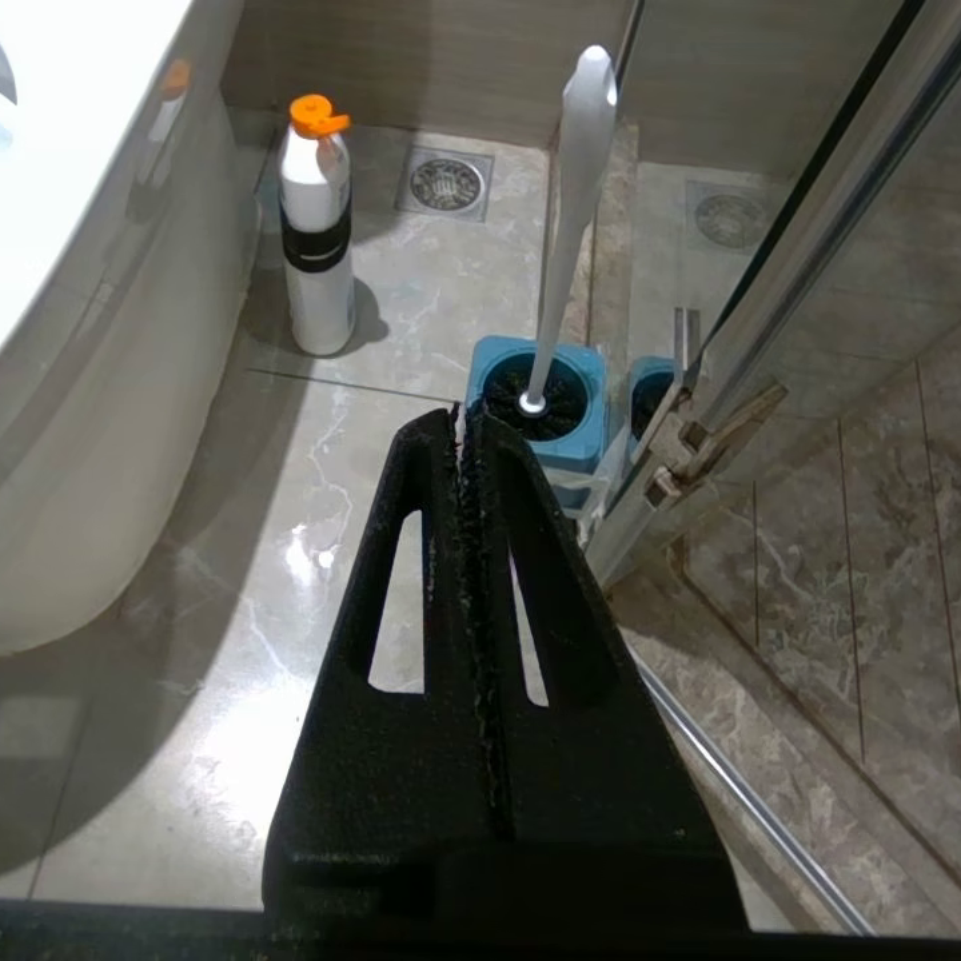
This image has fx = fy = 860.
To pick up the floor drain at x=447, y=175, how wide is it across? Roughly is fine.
About 96 mm, judging by the image.
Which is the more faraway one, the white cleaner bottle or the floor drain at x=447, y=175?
The floor drain.
